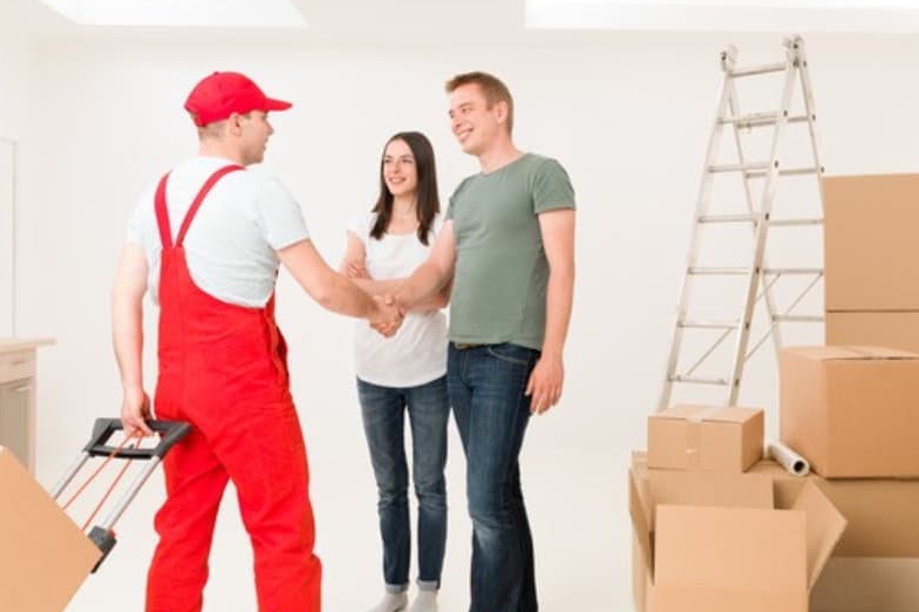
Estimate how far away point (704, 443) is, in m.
2.791
